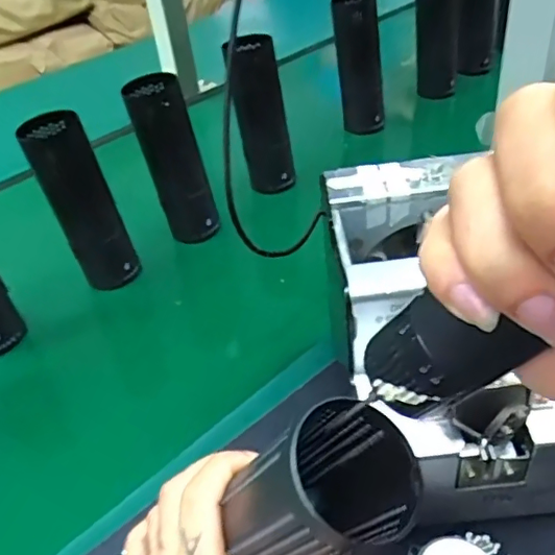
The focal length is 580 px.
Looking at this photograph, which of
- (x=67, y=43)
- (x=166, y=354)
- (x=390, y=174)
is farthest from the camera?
(x=67, y=43)

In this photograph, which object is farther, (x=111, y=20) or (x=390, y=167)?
(x=111, y=20)

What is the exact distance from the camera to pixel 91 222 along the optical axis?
1.767 ft

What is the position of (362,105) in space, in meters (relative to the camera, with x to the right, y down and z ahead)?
(0.114, -0.229, 0.777)

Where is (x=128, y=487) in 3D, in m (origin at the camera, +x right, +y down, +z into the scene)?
(-0.143, 0.202, 0.558)

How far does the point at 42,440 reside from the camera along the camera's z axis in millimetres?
544

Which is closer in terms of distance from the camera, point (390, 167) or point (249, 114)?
point (390, 167)

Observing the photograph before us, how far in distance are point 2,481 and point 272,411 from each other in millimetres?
270

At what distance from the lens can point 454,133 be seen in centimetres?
83.6

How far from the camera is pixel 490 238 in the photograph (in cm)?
13.4

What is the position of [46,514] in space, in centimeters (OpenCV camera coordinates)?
(-20.9, 21.4, 52.6)

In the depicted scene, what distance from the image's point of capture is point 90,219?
53.7 centimetres

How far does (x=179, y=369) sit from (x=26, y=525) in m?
0.20

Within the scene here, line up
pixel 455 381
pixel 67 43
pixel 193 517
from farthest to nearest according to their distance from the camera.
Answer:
pixel 67 43 > pixel 193 517 > pixel 455 381

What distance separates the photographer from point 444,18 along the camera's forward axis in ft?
2.67

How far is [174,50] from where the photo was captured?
2.941ft

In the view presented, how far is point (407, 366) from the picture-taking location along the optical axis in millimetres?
176

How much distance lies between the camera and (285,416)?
1.424 ft

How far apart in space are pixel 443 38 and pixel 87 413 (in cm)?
69.2

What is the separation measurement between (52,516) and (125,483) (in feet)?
0.23

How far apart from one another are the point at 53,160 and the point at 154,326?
0.20m

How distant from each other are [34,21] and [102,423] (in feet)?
5.47

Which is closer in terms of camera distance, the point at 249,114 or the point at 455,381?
the point at 455,381
